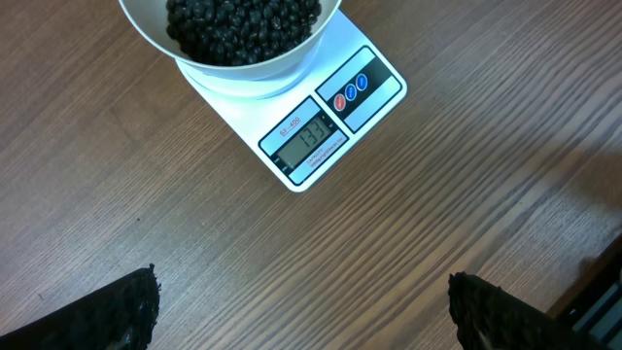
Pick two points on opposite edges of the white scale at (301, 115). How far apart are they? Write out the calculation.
Real size ≈ 15.0 cm
Edges: (236, 131), (352, 23)
Apparent size = sqrt((352 - 236)^2 + (131 - 23)^2) = 158 px
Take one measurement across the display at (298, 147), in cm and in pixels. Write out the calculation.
Real size ≈ 5.2 cm
Edges: (284, 162), (324, 123)
Apparent size = sqrt((324 - 284)^2 + (162 - 123)^2) = 56 px
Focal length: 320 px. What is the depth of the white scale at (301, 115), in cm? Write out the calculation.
Depth = focal length * real size / apparent size = 320 * 15.0 / 158 = 30.4 cm
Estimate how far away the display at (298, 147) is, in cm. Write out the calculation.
Depth = focal length * real size / apparent size = 320 * 5.2 / 56 = 29.7 cm
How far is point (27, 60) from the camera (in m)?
0.313
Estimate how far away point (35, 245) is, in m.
0.300
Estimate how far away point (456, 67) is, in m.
0.322
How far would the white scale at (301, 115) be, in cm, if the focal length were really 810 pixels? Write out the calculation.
Depth = focal length * real size / apparent size = 810 * 15.0 / 158 = 76.9 cm
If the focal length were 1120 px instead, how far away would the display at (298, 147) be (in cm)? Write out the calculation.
Depth = focal length * real size / apparent size = 1120 * 5.2 / 56 = 104.0 cm
